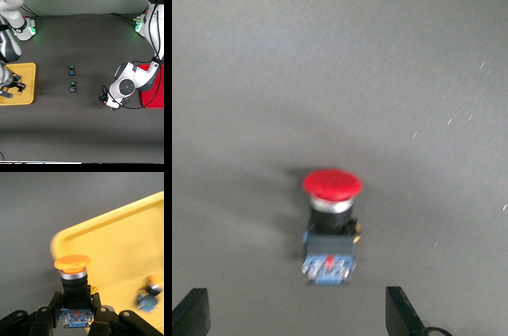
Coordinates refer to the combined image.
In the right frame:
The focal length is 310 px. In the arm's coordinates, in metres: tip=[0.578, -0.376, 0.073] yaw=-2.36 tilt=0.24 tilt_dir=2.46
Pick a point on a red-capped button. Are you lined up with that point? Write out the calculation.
Red-capped button: at (331, 220)
Where the gripper would land: (300, 256)
Gap right in the image ≈ 0.022 m
Gap up in the image ≈ 0.026 m
Image right, in the arm's axes = (cos(yaw), sin(yaw)) = (cos(-2.36), sin(-2.36)) = (-0.710, -0.704)
Image up, in the arm's axes = (-sin(yaw), cos(yaw)) = (0.704, -0.710)
Move = gap right × image right + gap up × image up = 0.022 × (-0.710, -0.704) + 0.026 × (0.704, -0.710) = (0.003, -0.034) m
Target = tip + move = (0.578, -0.376) + (0.003, -0.034) = (0.581, -0.410) m
Length of the move = √(0.003² + (-0.034)²) = 0.034 m
Lined up (within 0.02 m)? 0.034 ≥ 0.02, so no
